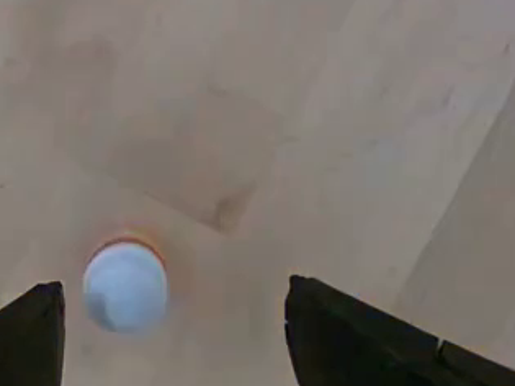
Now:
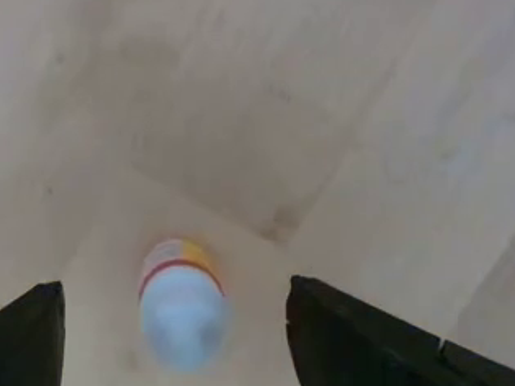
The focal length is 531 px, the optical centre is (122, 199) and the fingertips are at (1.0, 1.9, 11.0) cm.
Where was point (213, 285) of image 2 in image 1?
[162, 275]
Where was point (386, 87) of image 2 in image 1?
[312, 84]
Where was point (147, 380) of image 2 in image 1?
[101, 375]
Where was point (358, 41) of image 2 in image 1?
[285, 43]
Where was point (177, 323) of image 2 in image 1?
[125, 313]
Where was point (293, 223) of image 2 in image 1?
[236, 212]
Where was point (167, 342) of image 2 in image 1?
[115, 332]
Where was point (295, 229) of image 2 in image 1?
[238, 218]
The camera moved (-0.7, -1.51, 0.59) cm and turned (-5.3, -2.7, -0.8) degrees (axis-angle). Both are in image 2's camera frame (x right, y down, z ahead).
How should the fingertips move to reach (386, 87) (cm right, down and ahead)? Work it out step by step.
Match in image 1: (312, 84)
Lens distortion: small
With the camera's turn undone = (312, 84) rotated by (5.3, 2.7, 0.8) degrees = (348, 32)
Shift in y = 32 − 87 = -55 px
Pixels from centre = 32 − 199 = -167 px
Depth = (focal length × move down − pixels from centre × move ahead) ÷ shift = (531 × (-1.51) − (-167) × 0.59) ÷ (-55) = (-801.81 − (-98.53)) ÷ (-55) = -703.28 ÷ (-55) = 12.8 cm
Right of the camera = (x − centre x) × depth ÷ focal length = (386 − 122) × 12.8 ÷ 531 = 6.4 cm
Down from the camera = (y − centre y) × depth ÷ focal length = (87 − 199) × 12.8 ÷ 531 = -2.7 cm
From the fingertips = (right, down, depth) − fingertips = (6.4, -2.7, 12.8) − (1.0, 1.9, 11.0) = (5.4, -4.6, 1.8) cm
Is that point where the fingertips would close? no
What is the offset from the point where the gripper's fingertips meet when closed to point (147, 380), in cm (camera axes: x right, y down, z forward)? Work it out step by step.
Match in image 1: (101, 375)
Lens distortion: small
With the camera's turn undone = (101, 375) rotated by (5.3, 2.7, 0.8) degrees = (124, 322)
Shift in y = 322 − 380 = -58 px
Pixels from centre = 322 − 199 = 123 px
Depth = (focal length × move down − pixels from centre × move ahead) ÷ shift = (531 × (-1.51) − 123 × 0.59) ÷ (-58) = (-801.81 − 72.57) ÷ (-58) = -874.38 ÷ (-58) = 15.1 cm
Right of the camera = (x − centre x) × depth ÷ focal length = (147 − 122) × 15.1 ÷ 531 = 0.7 cm
Down from the camera = (y − centre y) × depth ÷ focal length = (380 − 199) × 15.1 ÷ 531 = 5.1 cm
From the fingertips = (right, down, depth) − fingertips = (0.7, 5.1, 15.1) − (1.0, 1.9, 11.0) = (-0.3, 3.2, 4.1) cm
Is that point where the fingertips would close? no
